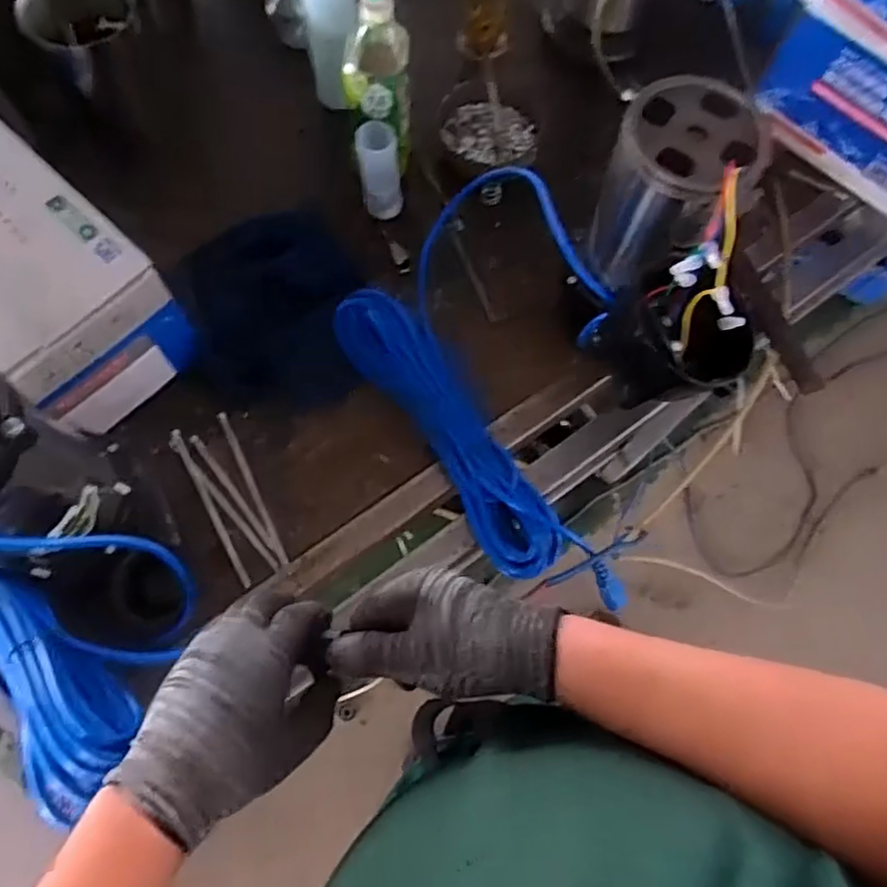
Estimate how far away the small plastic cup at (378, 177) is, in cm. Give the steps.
Edge pixels: (373, 120), (383, 221)
Actual span ≈ 12.3 cm
Apparent span = √((383 - 373)² + (221 - 120)²) = 101 px
Focal length ≈ 670 px
Distance = focal length × actual span / apparent span = 670 × 12.3 / 101 = 81.6 cm
